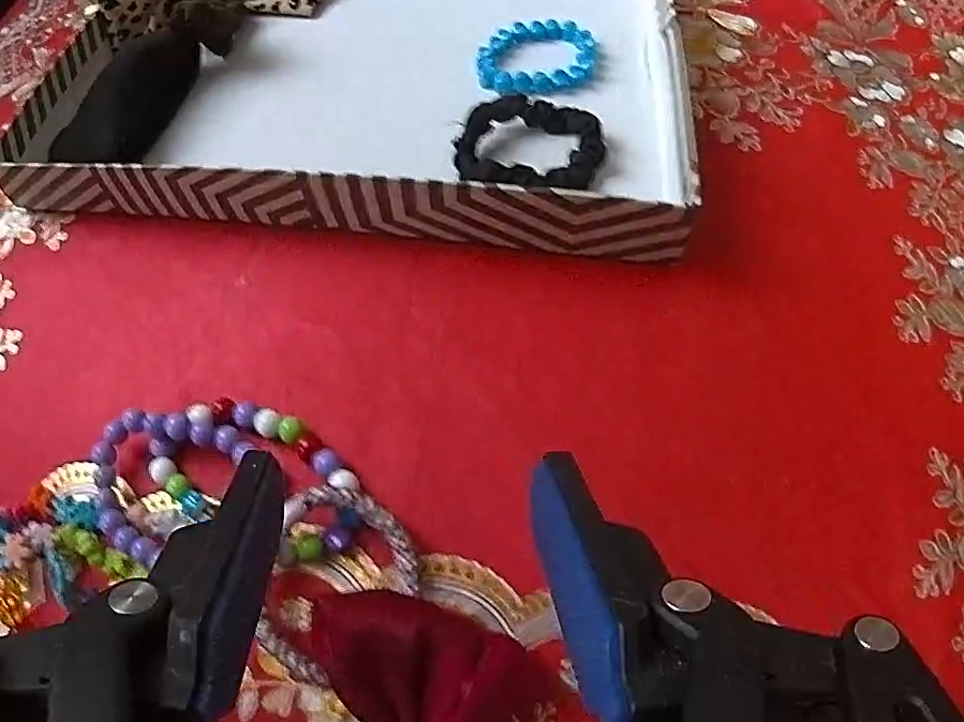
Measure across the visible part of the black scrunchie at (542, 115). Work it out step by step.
Actual size ≈ 6.2 cm
Edge pixels: (460, 134), (606, 149)
Size in pixels = √((606 - 460)² + (149 - 134)²) = 147 px
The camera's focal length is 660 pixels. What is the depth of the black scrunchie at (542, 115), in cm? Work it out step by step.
Depth = focal length × actual size / size in pixels = 660 × 6.2 / 147 = 27.8 cm
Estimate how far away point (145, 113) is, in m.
0.31
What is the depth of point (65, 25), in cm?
43.0
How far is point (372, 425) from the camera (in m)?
0.22
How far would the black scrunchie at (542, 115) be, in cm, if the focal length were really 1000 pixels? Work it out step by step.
Depth = focal length × actual size / size in pixels = 1000 × 6.2 / 147 = 42.2 cm
